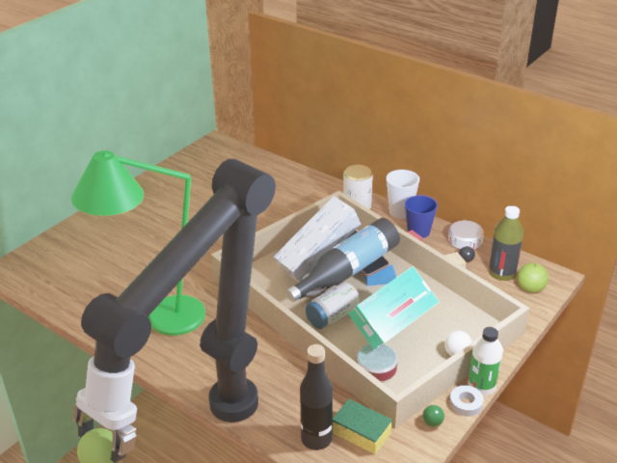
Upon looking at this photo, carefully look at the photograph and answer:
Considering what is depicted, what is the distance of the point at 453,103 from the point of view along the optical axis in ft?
7.350

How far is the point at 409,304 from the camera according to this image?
1.742m

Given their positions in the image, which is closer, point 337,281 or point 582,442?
point 337,281

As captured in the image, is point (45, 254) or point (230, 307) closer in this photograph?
point (230, 307)

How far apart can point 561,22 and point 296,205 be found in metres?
3.524

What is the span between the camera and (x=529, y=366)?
2.535m

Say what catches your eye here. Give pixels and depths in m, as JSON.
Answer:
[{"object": "ball", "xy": [433, 416], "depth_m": 1.602}, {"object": "cup", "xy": [420, 214], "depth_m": 2.057}]

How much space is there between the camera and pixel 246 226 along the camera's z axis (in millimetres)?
1436

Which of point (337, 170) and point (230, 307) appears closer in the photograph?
point (230, 307)

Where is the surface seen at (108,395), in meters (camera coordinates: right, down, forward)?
(-0.314, 0.258, 1.321)

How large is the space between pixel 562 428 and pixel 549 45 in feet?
9.371

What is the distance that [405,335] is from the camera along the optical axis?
1830mm

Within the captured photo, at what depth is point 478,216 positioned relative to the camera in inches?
93.51

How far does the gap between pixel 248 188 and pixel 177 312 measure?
58.3cm

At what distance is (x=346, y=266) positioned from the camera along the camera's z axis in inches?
73.22

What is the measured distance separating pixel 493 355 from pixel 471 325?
224mm

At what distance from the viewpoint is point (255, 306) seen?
1.878 m

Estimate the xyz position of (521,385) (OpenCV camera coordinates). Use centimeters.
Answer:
(65.5, 47.4, 259.7)
